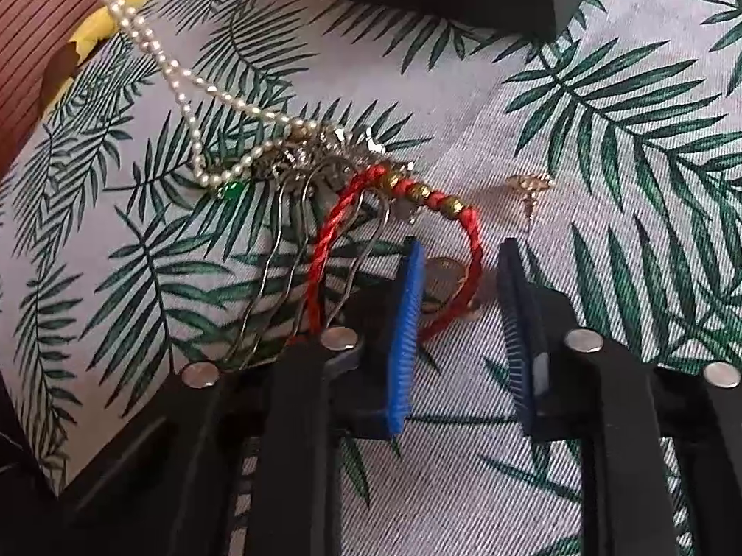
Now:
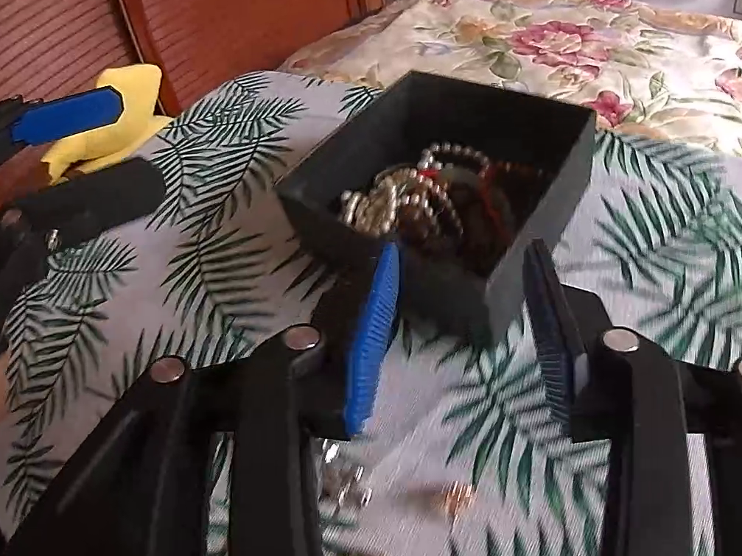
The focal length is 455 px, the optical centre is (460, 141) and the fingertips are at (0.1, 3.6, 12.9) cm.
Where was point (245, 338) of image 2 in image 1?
[279, 81]
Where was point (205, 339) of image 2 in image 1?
[236, 95]
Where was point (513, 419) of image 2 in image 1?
[587, 103]
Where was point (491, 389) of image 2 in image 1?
[557, 78]
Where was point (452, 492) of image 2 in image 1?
[525, 181]
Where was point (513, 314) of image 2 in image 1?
[572, 8]
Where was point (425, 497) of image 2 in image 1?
[493, 194]
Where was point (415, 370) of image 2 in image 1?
[471, 67]
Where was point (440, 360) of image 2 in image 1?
[497, 56]
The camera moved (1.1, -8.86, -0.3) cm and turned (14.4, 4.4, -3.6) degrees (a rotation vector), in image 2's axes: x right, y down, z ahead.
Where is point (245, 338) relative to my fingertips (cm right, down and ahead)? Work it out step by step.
Same point in image 1: (279, 81)
Lens distortion: too large to triangulate
Estimated depth ≈ 20.7 cm
Right of the camera ≈ -11.5 cm
Down from the camera ≈ 10.6 cm
Offset = (right, down, depth) − fingertips = (-11.5, 10.6, 20.7) − (0.1, 3.6, 12.9) = (-11.6, 7.0, 7.8) cm
Between the fingers? no
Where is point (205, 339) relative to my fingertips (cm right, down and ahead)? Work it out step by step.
Same point in image 1: (236, 95)
Lens distortion: too large to triangulate
Estimated depth ≈ 20.6 cm
Right of the camera ≈ -14.2 cm
Down from the camera ≈ 11.0 cm
Offset = (right, down, depth) − fingertips = (-14.2, 11.0, 20.6) − (0.1, 3.6, 12.9) = (-14.3, 7.4, 7.7) cm
Between the fingers? no
